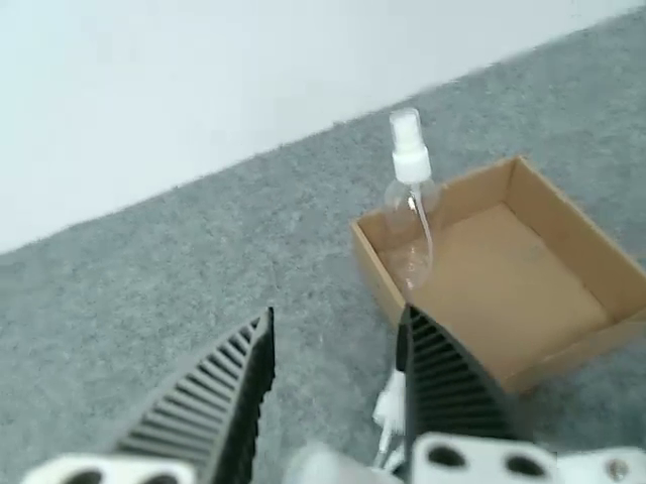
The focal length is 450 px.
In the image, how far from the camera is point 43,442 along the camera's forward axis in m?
0.329

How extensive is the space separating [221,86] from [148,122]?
7.6 cm

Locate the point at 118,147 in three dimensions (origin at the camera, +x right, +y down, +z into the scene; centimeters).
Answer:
(-19.3, -9.5, 43.2)

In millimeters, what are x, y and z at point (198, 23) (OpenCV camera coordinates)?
(-106, -192, 391)

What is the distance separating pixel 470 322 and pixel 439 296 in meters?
0.030

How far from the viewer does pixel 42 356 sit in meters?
0.373

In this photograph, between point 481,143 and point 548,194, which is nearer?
point 548,194

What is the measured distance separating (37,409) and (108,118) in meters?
0.250

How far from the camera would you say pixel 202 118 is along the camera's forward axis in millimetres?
444

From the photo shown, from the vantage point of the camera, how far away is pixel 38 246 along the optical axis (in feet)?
1.504

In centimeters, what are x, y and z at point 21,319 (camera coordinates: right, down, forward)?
(-26.5, 6.3, 40.2)

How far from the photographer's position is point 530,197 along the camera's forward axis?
0.368 metres

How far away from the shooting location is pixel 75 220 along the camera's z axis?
1.510ft

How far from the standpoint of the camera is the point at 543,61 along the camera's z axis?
51.6 centimetres

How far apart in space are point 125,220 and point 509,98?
419 mm

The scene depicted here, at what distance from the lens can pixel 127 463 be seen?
0.072 meters

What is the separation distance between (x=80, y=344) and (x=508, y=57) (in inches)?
20.97

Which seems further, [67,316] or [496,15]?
[496,15]

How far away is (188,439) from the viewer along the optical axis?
8.1 cm

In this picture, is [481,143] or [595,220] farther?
[481,143]

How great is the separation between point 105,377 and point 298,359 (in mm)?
151
